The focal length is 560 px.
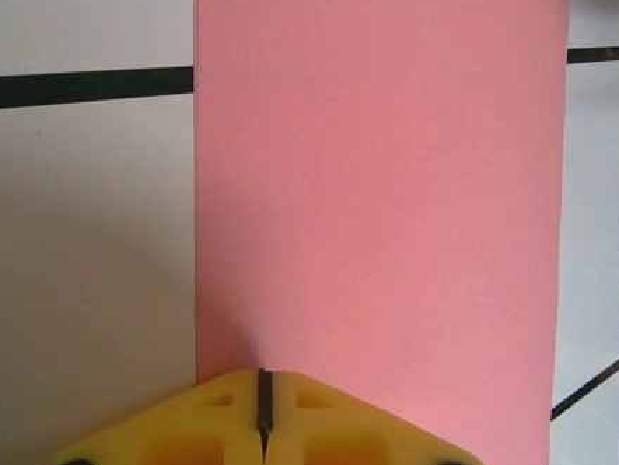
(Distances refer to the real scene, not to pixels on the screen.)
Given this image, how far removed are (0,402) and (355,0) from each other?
0.281 ft

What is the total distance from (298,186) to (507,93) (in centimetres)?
6.6

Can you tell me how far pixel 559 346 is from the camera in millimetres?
167

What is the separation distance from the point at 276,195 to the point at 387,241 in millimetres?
30

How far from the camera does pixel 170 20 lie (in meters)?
0.077

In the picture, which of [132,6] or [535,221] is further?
[535,221]

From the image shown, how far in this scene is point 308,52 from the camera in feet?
0.309

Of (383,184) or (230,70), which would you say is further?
(383,184)

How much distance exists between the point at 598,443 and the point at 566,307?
57 millimetres

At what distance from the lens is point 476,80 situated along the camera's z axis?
125 millimetres

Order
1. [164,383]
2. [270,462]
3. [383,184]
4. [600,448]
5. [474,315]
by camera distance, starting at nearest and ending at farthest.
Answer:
[270,462]
[164,383]
[383,184]
[474,315]
[600,448]

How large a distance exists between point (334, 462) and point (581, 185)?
123 millimetres

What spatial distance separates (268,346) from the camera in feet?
0.319

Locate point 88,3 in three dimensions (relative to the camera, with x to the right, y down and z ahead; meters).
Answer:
(-0.029, -0.030, 0.069)

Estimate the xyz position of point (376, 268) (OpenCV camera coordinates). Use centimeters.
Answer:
(1.3, 0.7, 11.2)

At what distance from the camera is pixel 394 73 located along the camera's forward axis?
0.108 metres

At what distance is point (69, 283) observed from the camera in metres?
0.074

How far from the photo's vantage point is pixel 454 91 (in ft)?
0.396

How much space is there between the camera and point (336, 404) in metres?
0.080

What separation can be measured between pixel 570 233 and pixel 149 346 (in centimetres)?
12.6

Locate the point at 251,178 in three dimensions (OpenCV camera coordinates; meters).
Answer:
(-0.010, -0.009, 0.090)

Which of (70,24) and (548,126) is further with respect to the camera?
(548,126)

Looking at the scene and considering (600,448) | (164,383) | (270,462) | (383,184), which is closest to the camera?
(270,462)
